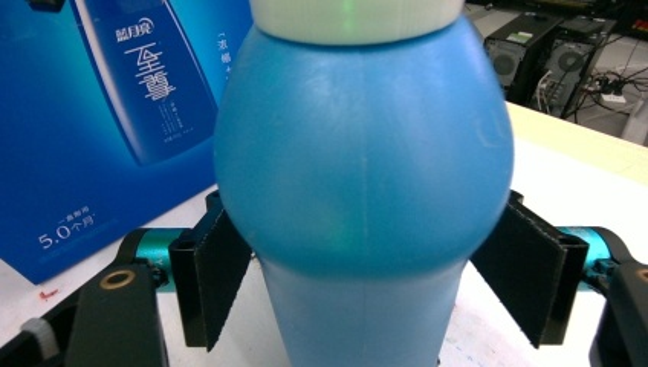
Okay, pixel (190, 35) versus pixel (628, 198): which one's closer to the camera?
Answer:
Pixel (190, 35)
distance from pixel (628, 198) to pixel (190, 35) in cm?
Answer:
33 centimeters
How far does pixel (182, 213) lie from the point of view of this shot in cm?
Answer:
26 centimeters
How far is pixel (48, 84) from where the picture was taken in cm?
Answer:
17 centimeters
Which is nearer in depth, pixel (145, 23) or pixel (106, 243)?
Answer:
Pixel (145, 23)
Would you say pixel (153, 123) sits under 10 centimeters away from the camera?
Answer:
No
